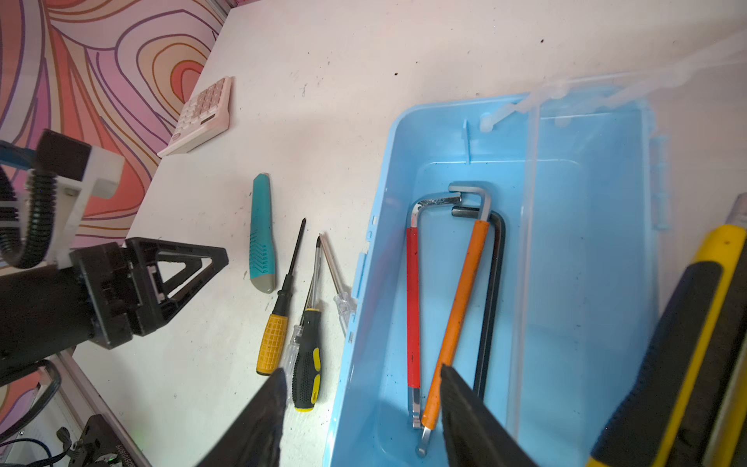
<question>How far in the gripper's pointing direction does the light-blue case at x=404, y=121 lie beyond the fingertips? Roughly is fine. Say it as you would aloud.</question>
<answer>One hundred sixty-eight millimetres</answer>
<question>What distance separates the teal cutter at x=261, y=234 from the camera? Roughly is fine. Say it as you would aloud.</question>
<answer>Three hundred twenty-six millimetres</answer>
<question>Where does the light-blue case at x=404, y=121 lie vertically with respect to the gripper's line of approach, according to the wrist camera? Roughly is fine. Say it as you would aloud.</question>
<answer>Up: sixty-eight millimetres</answer>
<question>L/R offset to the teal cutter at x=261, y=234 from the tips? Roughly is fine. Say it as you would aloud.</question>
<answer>Left: one hundred eighteen millimetres</answer>
